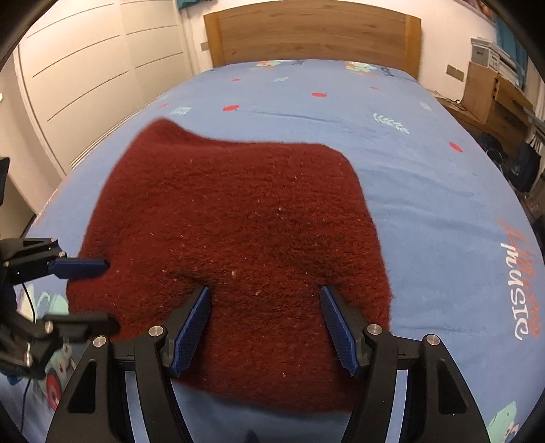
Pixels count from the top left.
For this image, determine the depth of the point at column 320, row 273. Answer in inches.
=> 4.8 in
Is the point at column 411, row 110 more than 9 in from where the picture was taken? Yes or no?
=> yes
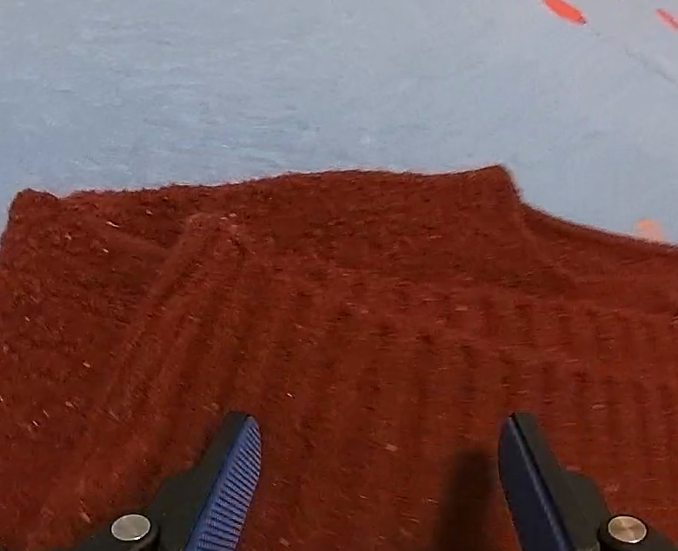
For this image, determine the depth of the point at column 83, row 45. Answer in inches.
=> 10.6 in
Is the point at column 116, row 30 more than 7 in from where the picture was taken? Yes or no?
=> yes
